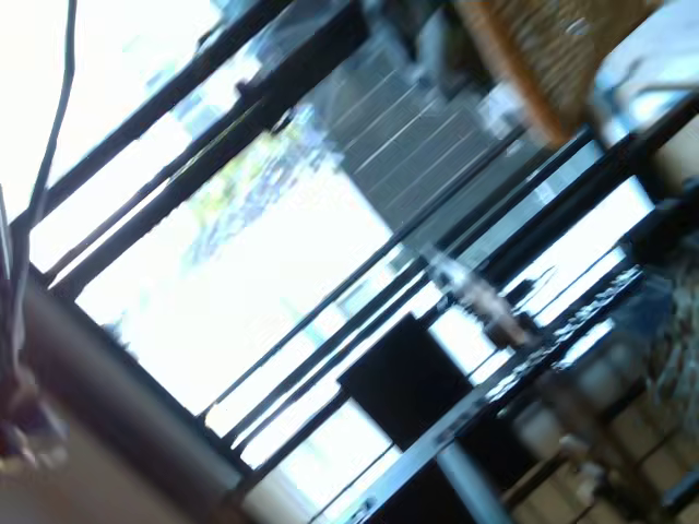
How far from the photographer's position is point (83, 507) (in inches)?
93.72

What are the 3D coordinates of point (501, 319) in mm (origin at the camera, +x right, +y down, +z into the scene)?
(492, 168, 2117)

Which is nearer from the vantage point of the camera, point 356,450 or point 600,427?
point 600,427

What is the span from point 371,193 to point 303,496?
1.29m

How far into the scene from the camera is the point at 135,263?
264.7 cm

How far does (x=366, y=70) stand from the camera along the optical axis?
290.6 cm

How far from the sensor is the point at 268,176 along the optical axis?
2.81m

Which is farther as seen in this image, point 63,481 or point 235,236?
point 235,236

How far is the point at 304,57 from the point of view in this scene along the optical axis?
8.121 feet

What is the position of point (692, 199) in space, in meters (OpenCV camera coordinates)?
(0.258, -0.050, 0.501)

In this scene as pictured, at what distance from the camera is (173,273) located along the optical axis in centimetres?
268.4

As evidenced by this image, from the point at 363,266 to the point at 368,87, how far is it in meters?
0.79

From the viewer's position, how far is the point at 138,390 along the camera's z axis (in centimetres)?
241.4

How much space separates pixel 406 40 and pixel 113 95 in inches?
44.08

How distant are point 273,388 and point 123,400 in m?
0.61

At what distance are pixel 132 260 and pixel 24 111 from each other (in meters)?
0.66

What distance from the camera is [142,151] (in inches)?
99.39

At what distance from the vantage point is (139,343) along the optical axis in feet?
8.66

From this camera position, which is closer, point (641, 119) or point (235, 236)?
point (641, 119)

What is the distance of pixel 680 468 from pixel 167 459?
1844mm

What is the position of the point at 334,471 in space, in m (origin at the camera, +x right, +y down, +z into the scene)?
(-0.050, 0.836, 2.725)
